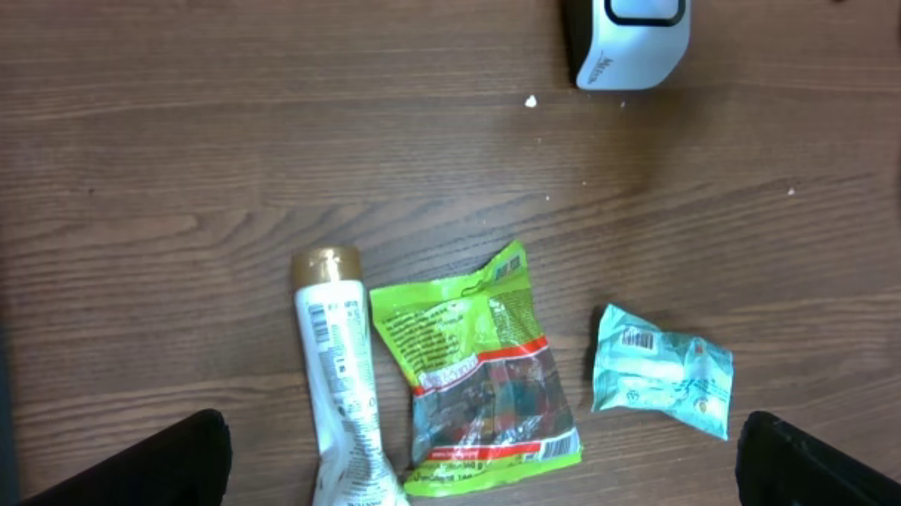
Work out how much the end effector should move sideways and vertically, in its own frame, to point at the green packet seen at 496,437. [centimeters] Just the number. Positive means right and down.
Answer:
(1.4, 18.7)
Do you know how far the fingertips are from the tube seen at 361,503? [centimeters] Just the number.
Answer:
24.4
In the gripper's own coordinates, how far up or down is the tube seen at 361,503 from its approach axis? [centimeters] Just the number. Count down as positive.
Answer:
19.1
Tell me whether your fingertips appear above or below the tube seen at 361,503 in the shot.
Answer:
above
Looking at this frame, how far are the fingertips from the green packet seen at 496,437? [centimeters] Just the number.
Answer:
26.4
